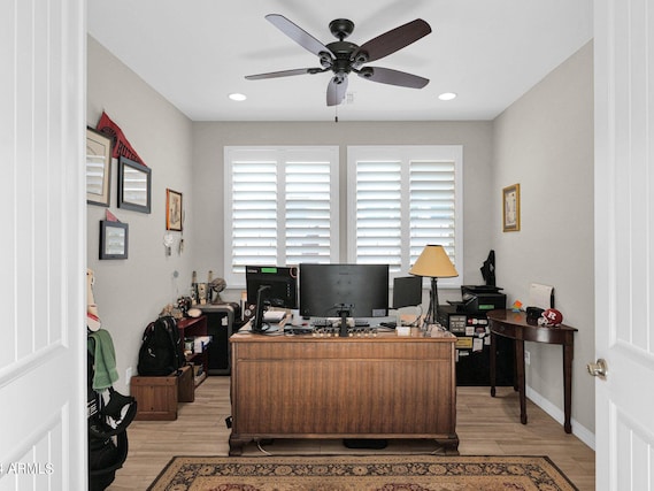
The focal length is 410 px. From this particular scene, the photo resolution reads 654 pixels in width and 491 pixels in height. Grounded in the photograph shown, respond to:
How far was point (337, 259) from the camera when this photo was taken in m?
4.73

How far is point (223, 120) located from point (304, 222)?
59.4 inches

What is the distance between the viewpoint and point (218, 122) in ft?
15.8

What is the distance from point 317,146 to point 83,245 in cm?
368

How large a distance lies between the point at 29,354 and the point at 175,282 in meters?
3.29

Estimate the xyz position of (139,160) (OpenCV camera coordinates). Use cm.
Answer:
(-159, -73, 352)

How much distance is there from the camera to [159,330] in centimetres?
351

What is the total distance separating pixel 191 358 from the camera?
4.02 metres

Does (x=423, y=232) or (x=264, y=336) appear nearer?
(x=264, y=336)

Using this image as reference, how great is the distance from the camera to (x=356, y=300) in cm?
290

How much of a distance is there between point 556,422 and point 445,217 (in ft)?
7.68

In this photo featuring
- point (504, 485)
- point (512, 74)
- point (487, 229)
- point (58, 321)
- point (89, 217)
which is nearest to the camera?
point (58, 321)

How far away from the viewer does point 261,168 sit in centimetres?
480

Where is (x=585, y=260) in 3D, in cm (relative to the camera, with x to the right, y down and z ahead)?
(187, 11, 289)

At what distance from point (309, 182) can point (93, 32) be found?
8.18ft

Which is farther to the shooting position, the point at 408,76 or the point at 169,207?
the point at 169,207

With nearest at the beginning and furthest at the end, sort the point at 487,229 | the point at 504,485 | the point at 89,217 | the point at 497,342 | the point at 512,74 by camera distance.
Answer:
the point at 504,485 → the point at 89,217 → the point at 512,74 → the point at 497,342 → the point at 487,229

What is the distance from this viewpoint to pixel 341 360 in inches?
111

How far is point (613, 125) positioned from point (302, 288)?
2.13m

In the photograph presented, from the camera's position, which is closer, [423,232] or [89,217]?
[89,217]

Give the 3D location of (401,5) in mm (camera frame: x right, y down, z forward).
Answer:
(456, -1460, 2464)

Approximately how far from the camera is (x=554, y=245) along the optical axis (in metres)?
3.33

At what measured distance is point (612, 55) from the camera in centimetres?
125
